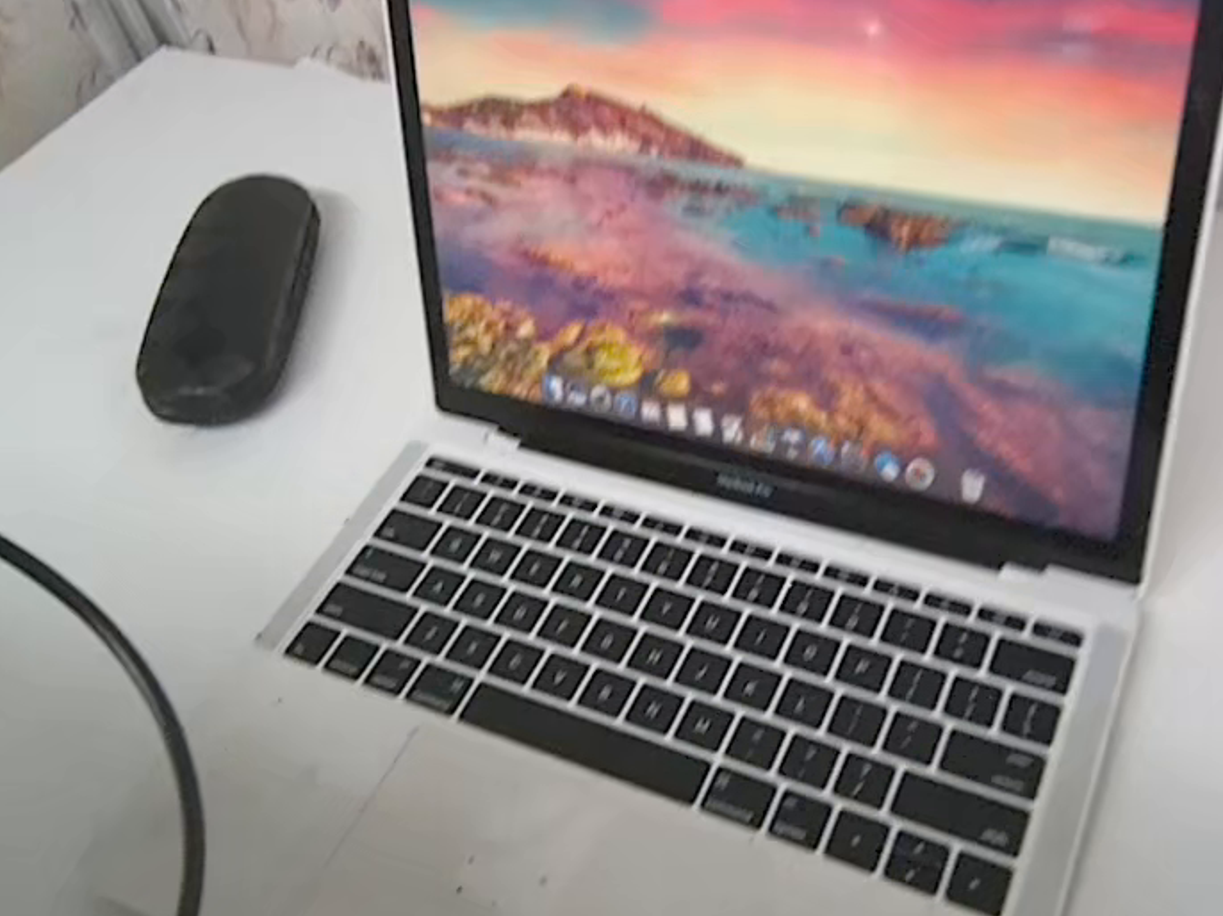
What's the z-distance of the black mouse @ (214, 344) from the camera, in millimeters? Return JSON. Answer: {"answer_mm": 548}
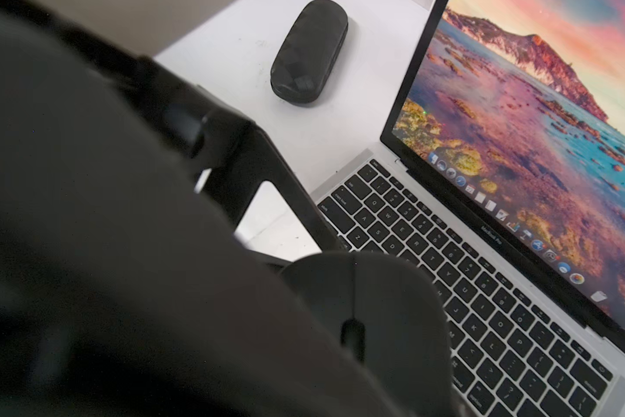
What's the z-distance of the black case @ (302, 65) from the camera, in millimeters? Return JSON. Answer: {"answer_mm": 342}
